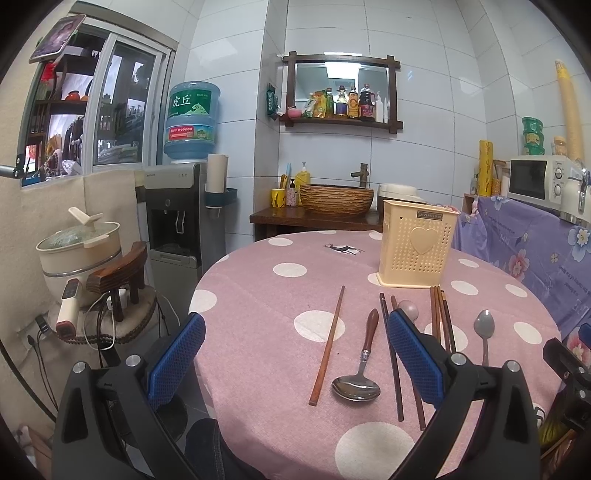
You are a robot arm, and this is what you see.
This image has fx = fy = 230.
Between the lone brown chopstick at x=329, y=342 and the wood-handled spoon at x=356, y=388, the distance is 87 mm.
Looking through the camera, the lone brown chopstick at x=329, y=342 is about 253 mm away.
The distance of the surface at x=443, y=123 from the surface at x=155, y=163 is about 1756 mm.
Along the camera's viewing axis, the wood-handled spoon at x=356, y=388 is 169 mm out.
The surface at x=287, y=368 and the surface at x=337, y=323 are 105 mm apart.
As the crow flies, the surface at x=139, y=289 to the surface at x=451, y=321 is 716 mm.
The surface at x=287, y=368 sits 214 mm from the camera.
